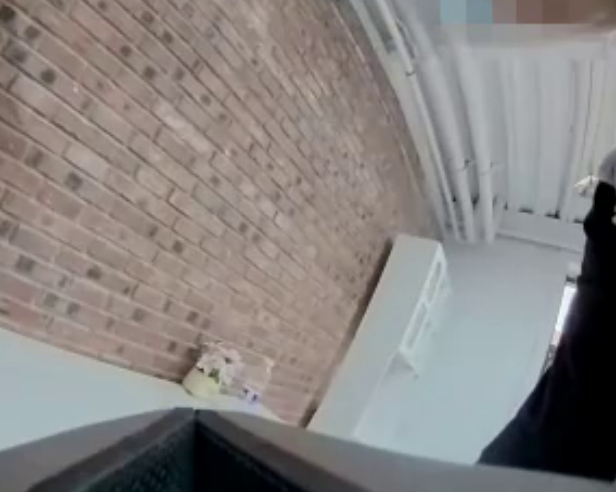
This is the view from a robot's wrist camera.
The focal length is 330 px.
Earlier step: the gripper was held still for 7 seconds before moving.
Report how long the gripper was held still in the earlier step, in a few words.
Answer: 7 seconds
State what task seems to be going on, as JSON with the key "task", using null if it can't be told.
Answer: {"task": null}
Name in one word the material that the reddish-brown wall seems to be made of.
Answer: Brick
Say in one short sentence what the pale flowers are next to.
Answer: The pale flowers are next to the brick wall.
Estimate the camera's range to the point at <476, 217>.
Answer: Approximately 9.5 feet
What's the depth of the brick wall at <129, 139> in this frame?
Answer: Approximately 2.3 feet
